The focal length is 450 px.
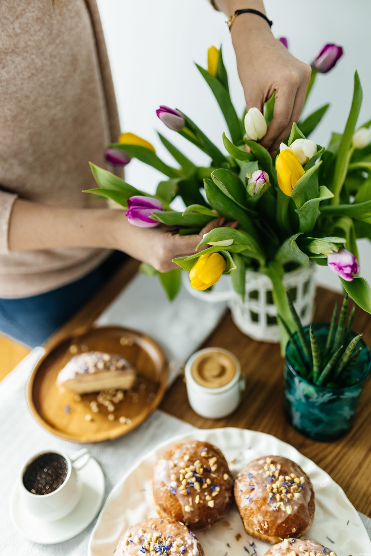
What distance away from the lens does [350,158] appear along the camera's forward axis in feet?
2.40

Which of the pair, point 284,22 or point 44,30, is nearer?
point 44,30

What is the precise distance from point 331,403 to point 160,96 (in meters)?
1.02

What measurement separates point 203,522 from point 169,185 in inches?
19.8

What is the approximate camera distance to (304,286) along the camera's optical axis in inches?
32.3

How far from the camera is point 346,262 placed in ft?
1.65

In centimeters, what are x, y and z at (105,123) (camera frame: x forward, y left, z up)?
(96, 17, 33)

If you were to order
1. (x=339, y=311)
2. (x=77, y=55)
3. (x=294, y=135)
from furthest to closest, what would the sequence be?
(x=339, y=311)
(x=77, y=55)
(x=294, y=135)

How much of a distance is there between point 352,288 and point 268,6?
0.75 metres

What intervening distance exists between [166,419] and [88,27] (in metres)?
0.73

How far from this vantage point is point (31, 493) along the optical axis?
63cm

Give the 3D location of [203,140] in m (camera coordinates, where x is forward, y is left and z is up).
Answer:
(0.72, -0.03, 0.22)

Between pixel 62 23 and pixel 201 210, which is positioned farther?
pixel 62 23

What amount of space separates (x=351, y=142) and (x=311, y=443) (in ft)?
1.60

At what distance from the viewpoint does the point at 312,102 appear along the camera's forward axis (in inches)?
42.1

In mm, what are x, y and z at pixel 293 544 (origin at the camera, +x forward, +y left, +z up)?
(572, -136, -336)

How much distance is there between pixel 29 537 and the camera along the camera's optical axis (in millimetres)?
661

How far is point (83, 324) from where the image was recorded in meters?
1.02

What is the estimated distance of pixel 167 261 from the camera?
0.69 m

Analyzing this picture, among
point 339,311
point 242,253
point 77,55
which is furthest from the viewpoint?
point 339,311

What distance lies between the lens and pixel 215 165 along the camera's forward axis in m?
0.77

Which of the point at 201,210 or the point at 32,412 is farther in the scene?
the point at 32,412

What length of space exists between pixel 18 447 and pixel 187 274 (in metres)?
0.49
